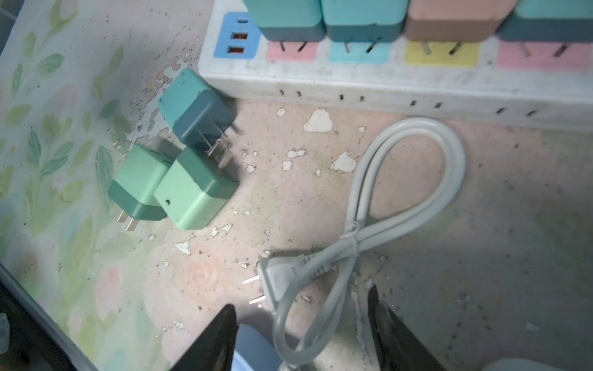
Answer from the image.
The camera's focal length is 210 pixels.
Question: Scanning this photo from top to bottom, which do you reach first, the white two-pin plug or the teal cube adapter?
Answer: the teal cube adapter

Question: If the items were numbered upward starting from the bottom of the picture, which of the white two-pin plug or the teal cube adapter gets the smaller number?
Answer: the white two-pin plug

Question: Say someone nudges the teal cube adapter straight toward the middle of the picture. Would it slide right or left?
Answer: right

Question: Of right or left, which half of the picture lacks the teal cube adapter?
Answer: right

